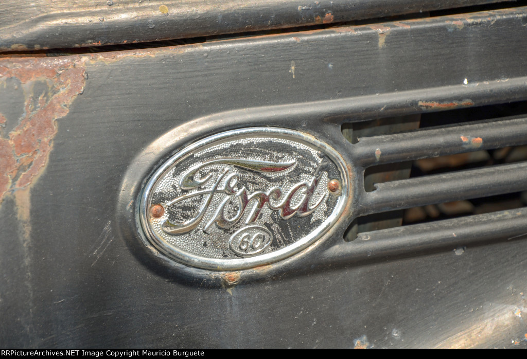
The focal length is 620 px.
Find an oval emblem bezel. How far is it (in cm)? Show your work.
Position in the image: (254, 258)
Edge pixels: (140, 226), (347, 176)
Span in the image = √((347 - 140)² + (226 - 176)²) = 213 px
Real span ≈ 9.4 cm
Distance from the camera = focal length · real span / span in the image = 620 · 9.4 / 213 = 27.4 cm
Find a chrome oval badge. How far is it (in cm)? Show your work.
Position in the image: (243, 198)
Edge pixels: (140, 220), (346, 176)
Span in the image = √((346 - 140)² + (220 - 176)²) = 211 px
Real span ≈ 9.2 cm
Distance from the camera = focal length · real span / span in the image = 620 · 9.2 / 211 = 27.0 cm
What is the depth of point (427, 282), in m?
0.314
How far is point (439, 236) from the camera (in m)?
0.300
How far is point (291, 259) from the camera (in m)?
0.290
